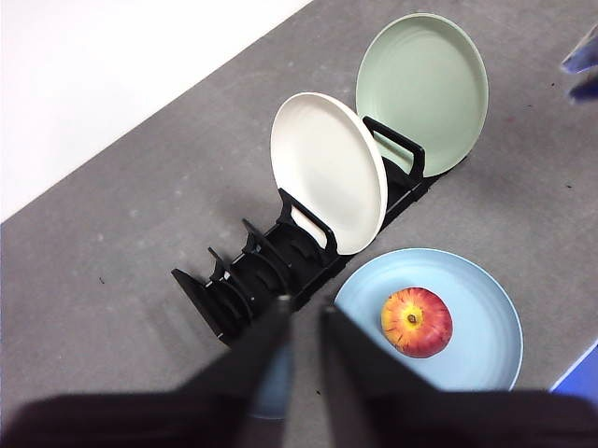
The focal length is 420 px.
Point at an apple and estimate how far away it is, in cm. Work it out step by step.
Position in the image: (416, 317)
Edges: (381, 322), (451, 322)
Apparent size = 451 - 381 = 70 px
Actual size ≈ 6.8 cm
Distance from the camera = focal length · actual size / apparent size = 420 · 6.8 / 70 = 40.8 cm
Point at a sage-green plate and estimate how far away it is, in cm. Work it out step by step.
Position in the image: (422, 81)
Edges: (374, 39), (478, 135)
Apparent size = √((478 - 374)² + (135 - 39)²) = 142 px
Actual size ≈ 18.4 cm
Distance from the camera = focal length · actual size / apparent size = 420 · 18.4 / 142 = 54.4 cm
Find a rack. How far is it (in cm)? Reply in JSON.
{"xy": [281, 260], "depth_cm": 53.8}
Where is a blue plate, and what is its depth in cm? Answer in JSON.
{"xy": [480, 359], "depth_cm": 44.4}
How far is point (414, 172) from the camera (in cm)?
56.4
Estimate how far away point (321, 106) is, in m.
0.483
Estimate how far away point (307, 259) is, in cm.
55.7
